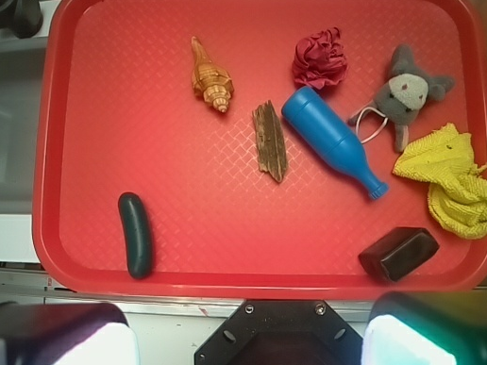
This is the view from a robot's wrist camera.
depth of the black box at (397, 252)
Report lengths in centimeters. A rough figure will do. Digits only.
23

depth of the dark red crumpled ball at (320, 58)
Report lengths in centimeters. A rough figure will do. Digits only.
25

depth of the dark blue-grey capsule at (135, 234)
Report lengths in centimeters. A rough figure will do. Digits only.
26

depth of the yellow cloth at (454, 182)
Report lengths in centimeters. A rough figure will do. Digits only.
24

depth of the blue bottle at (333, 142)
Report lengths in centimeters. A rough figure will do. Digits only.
26

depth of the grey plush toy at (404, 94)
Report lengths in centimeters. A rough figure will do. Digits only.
25

